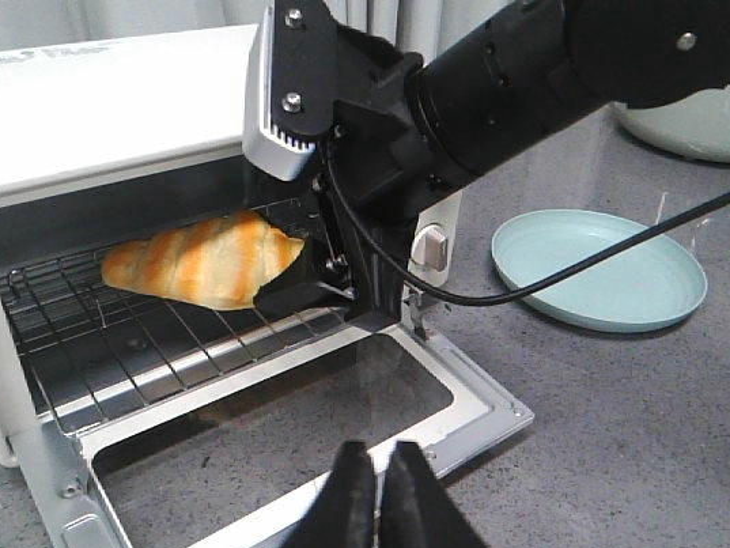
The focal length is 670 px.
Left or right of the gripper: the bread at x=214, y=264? left
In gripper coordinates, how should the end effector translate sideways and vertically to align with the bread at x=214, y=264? left by 0.101m / down by 0.055m
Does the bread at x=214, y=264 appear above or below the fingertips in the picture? above
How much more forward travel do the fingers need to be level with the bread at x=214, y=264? 0.305m
